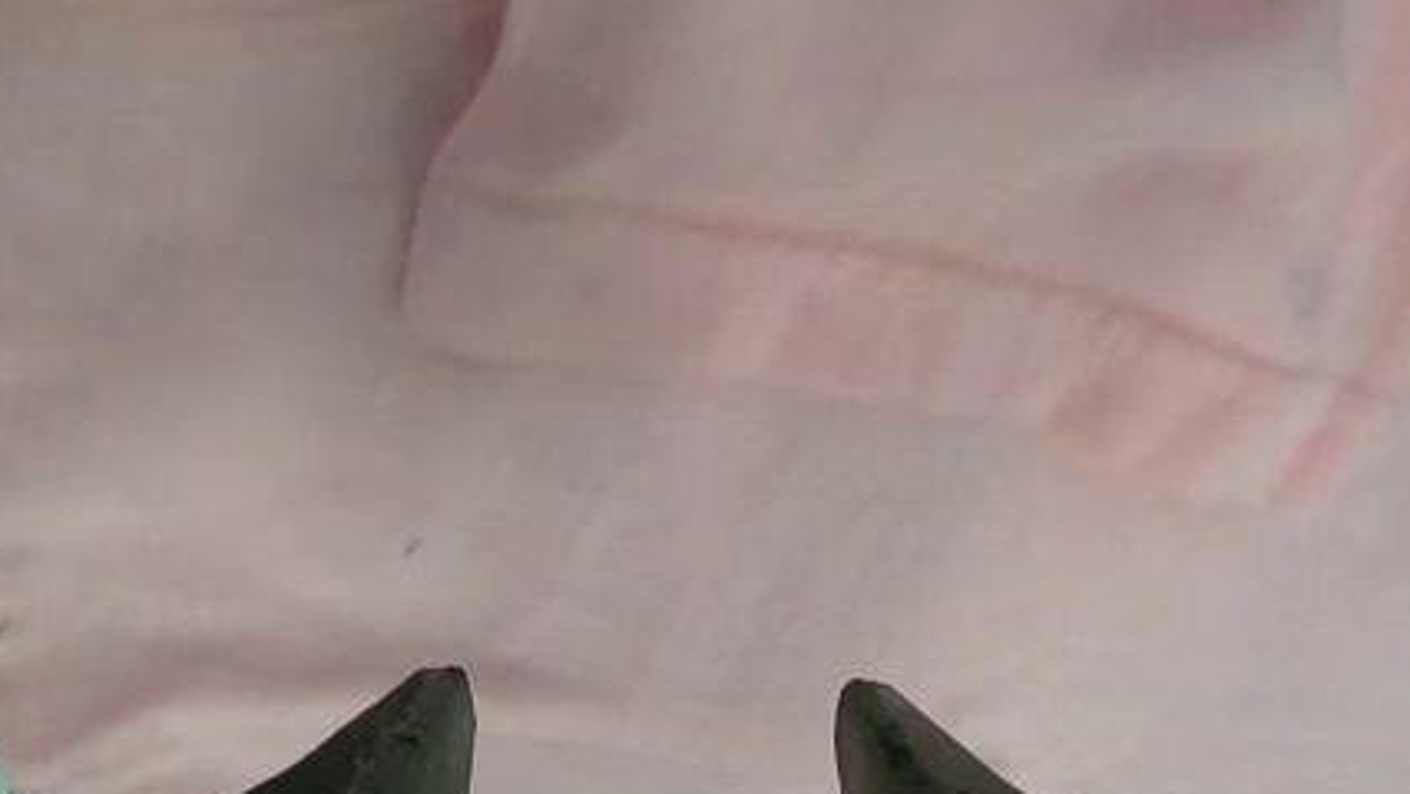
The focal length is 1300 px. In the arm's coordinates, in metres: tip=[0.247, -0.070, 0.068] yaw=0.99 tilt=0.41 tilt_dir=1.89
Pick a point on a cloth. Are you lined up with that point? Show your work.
Cloth: pixel (1050, 229)
Spot straight below the gripper: (559, 473)
Gap right in the picture ~ 0.077 m
Gap up in the picture ~ 0.032 m
Picture right, in the arm's axes = (cos(yaw), sin(yaw)) = (cos(0.99), sin(0.99)) = (0.549, 0.836)
Picture up, in the arm's axes = (-sin(yaw), cos(yaw)) = (-0.836, 0.549)
Move = gap right * picture right + gap up * picture up = 0.077 * (0.549, 0.836) + 0.032 * (-0.836, 0.549) = (0.016, 0.082) m
New position = tip + move = (0.247, -0.070) + (0.016, 0.082) = (0.263, 0.012) m
Length of the move = sqrt(0.016**2 + 0.082**2) = 0.084 m
Lined up (within 0.02 m)? 0.084 >= 0.02, so no
